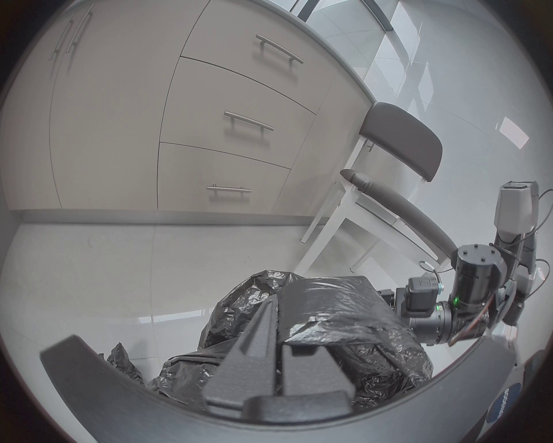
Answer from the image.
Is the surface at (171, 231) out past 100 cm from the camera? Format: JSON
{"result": false}
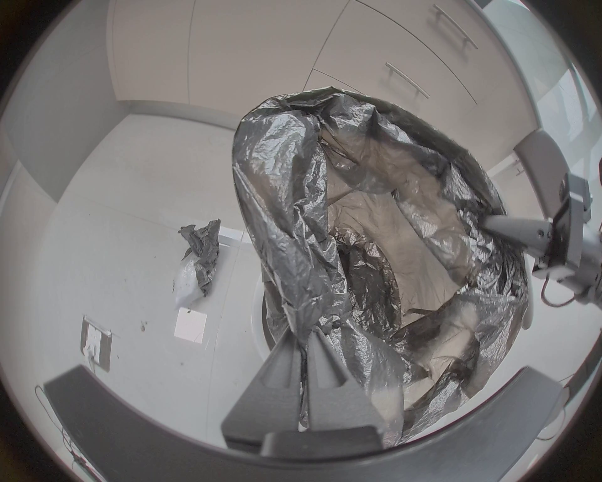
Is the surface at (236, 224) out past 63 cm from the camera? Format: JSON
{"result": false}
